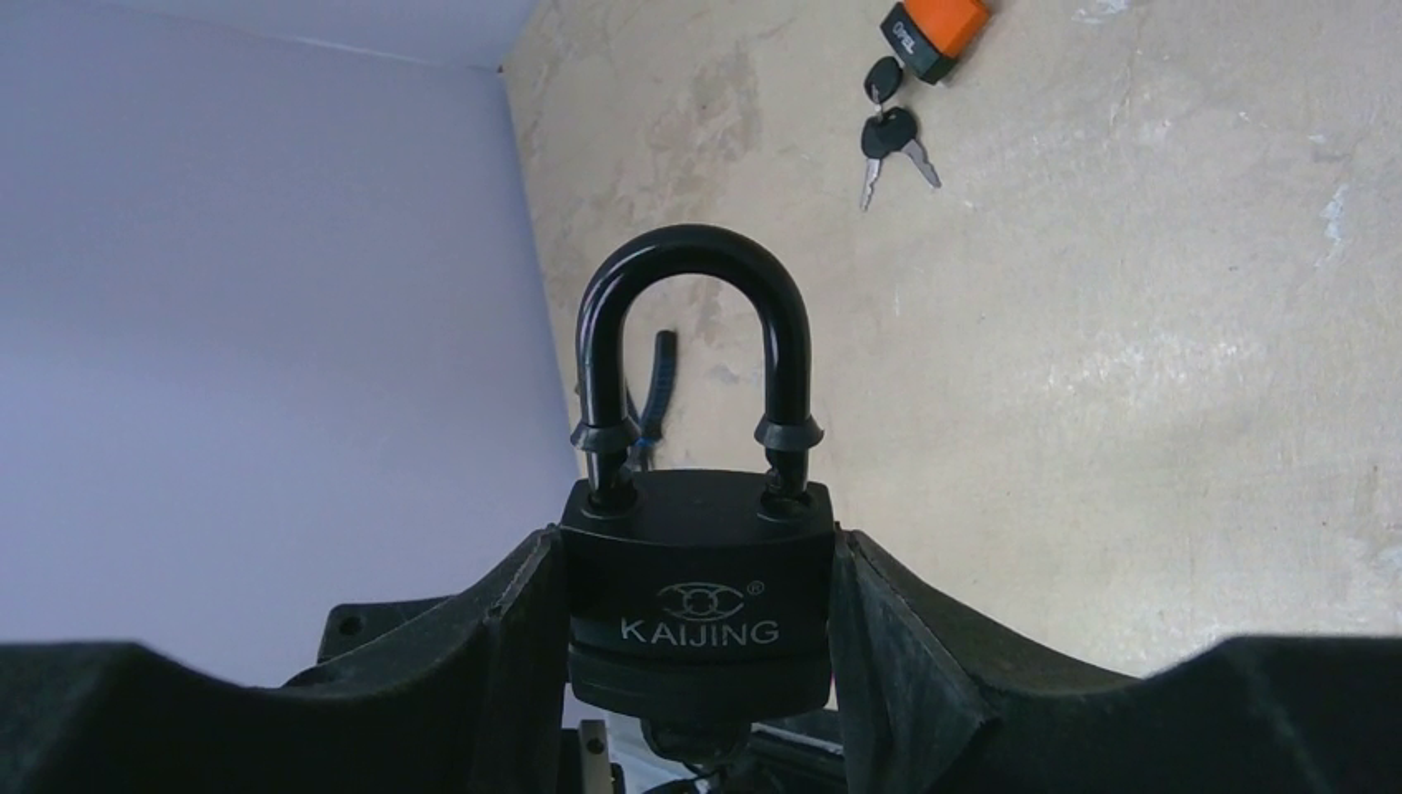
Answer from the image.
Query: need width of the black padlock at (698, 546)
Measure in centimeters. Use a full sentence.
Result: The span of the black padlock at (698, 546) from edge to edge is 4.2 centimeters.
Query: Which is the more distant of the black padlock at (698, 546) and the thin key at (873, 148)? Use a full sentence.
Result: Between the black padlock at (698, 546) and the thin key at (873, 148), the more distant from the lens is the thin key.
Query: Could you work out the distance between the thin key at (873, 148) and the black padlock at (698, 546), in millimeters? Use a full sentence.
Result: The segment joining the thin key at (873, 148) and the black padlock at (698, 546) has a length of 356 millimeters.
